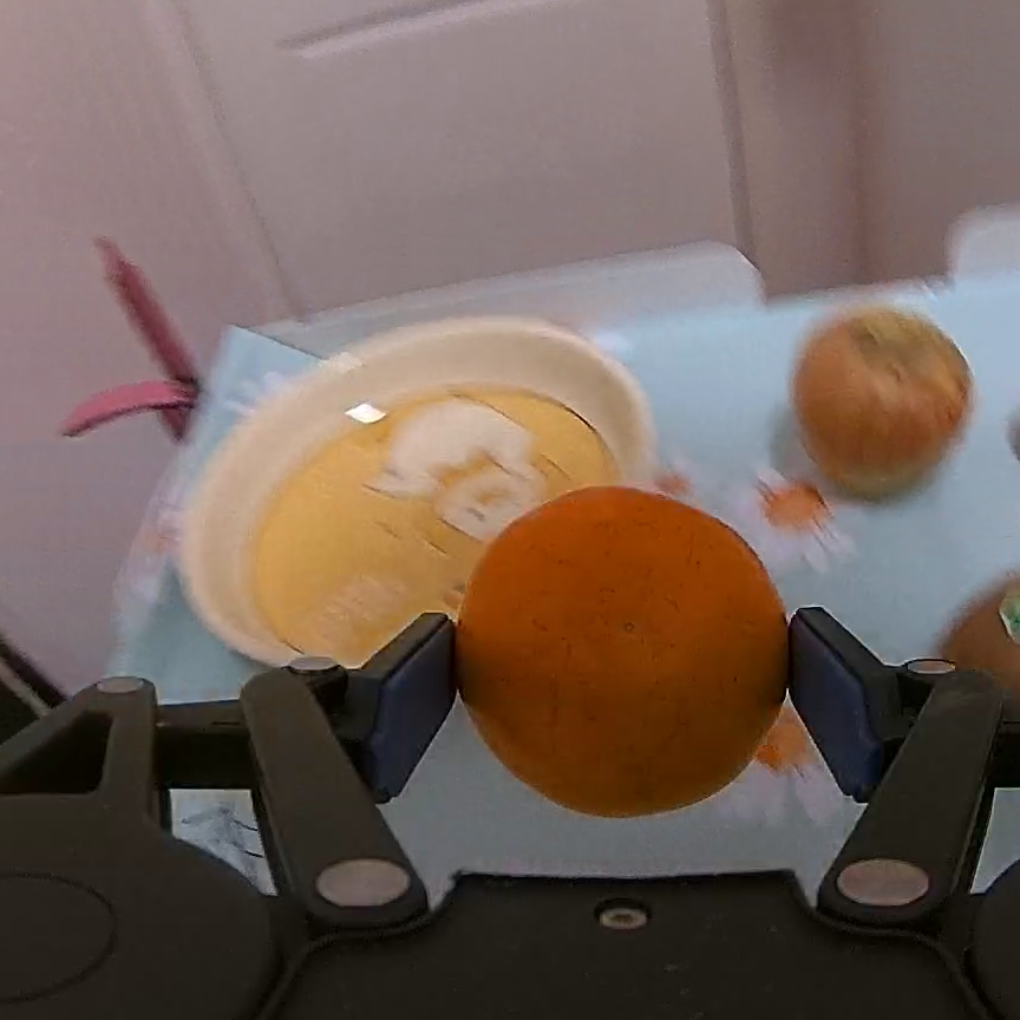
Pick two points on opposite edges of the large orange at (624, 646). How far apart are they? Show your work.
Physical span ≈ 5.2 cm
Edges: (549, 797), (693, 509)
Span in the image = √((693 - 549)² + (797 - 509)²) = 322 px
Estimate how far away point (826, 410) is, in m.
0.313
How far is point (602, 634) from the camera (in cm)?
12.7
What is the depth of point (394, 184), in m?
1.294
